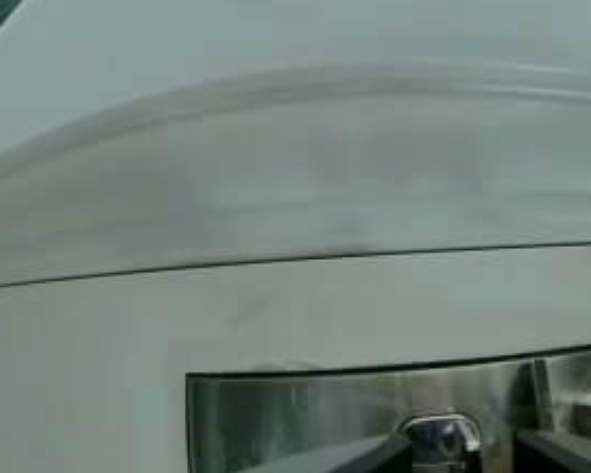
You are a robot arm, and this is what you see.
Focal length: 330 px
- Pick the nearer of the surface at (164, 155) and the steel lock plate at pixel (295, 413).
= steel lock plate at pixel (295, 413)
- what is distance of the surface at (288, 44) to the camera
Give it in metres. Digits only.
= 0.209
- What's the distance to the surface at (469, 249) from the camera position? Give it in metres. Digits only.
= 0.140
- closer one? the surface at (254, 251) / the surface at (589, 417)
= surface at (589, 417)
